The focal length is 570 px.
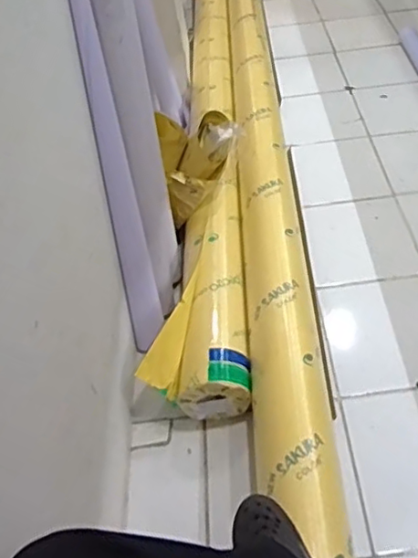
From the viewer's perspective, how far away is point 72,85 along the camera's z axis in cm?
110.9

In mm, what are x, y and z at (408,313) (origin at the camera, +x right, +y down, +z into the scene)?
(493, 74, 1436)

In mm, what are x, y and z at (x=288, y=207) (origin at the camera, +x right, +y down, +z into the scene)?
(216, -198, 1520)

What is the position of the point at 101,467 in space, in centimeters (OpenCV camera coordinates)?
(-18.9, 31.9, 116.0)

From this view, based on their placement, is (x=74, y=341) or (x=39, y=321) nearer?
(x=39, y=321)

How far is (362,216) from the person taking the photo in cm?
162.6

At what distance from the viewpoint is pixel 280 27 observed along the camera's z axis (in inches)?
90.55

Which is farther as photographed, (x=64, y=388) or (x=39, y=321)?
(x=64, y=388)

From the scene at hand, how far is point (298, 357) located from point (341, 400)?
174 mm

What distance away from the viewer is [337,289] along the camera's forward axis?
1502mm

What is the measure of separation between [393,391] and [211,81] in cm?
117.8

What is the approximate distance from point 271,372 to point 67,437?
1.391 feet

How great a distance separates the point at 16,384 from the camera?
81.2 cm

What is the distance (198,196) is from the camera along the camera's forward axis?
1.511 metres

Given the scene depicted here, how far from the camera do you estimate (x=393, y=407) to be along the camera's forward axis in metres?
1.317

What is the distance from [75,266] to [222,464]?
1.737ft

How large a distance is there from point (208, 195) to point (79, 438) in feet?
2.269

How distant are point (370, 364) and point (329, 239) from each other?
0.363 metres

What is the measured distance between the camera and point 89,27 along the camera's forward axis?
1105mm

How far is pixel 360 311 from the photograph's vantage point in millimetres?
1460
